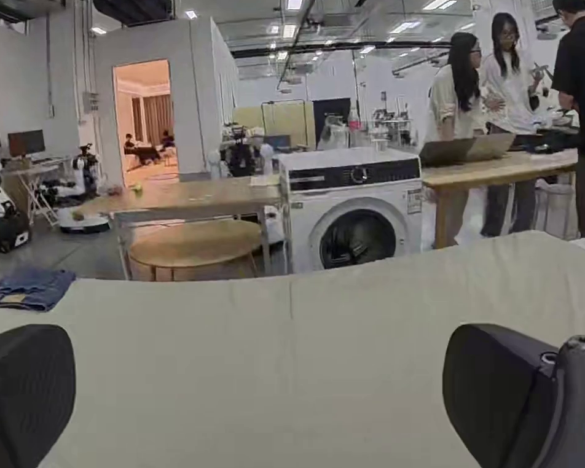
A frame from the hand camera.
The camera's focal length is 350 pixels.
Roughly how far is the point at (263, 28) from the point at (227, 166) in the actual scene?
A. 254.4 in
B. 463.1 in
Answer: A
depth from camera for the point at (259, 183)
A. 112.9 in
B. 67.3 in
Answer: B
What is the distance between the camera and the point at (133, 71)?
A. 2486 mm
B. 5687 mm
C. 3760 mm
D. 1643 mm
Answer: B
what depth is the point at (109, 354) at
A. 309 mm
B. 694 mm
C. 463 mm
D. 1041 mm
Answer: B
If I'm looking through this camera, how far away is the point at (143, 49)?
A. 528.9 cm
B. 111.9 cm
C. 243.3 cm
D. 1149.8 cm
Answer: A
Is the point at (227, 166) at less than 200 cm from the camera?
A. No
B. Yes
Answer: A
